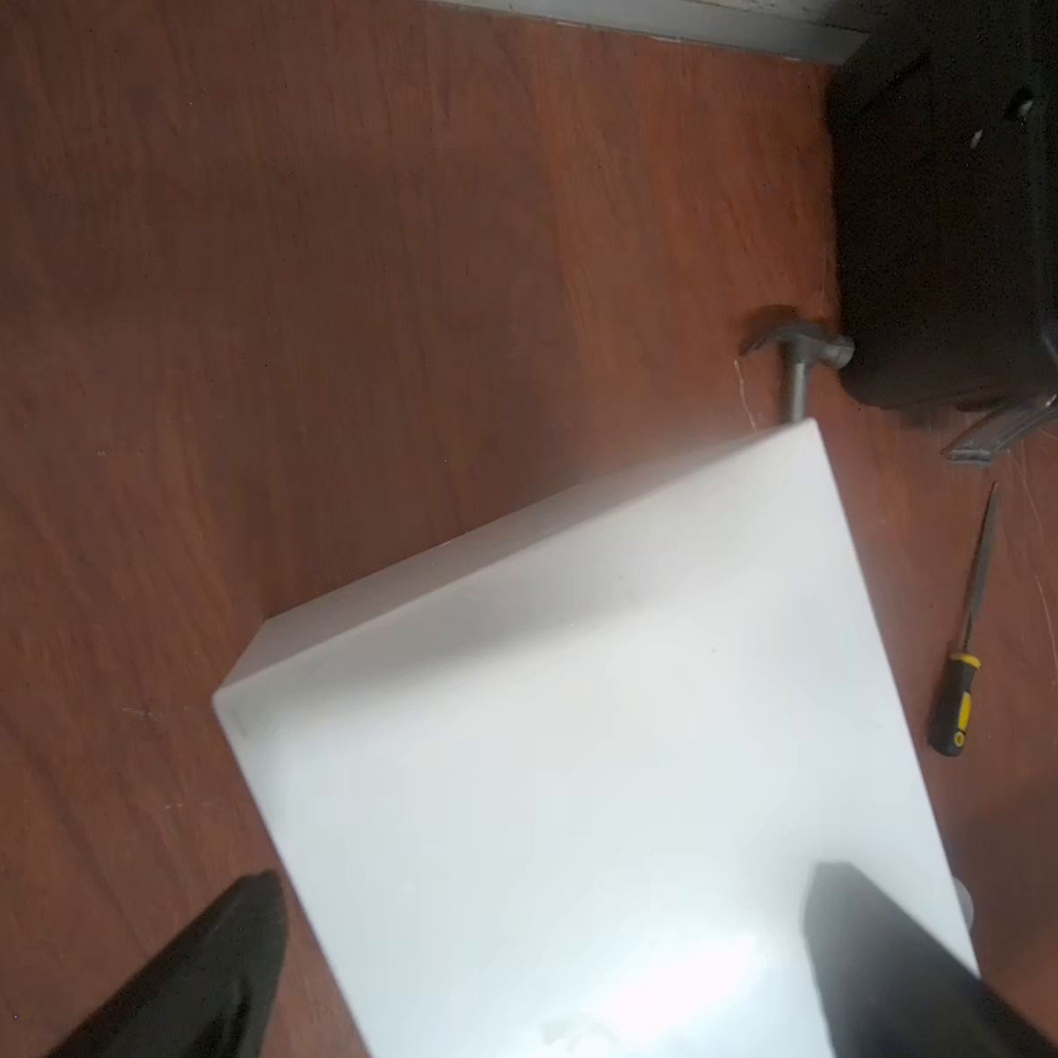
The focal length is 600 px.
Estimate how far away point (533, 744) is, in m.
0.132
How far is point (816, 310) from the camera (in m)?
0.350
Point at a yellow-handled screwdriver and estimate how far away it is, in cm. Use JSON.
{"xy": [952, 709], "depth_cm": 38.0}
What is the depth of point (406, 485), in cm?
26.2
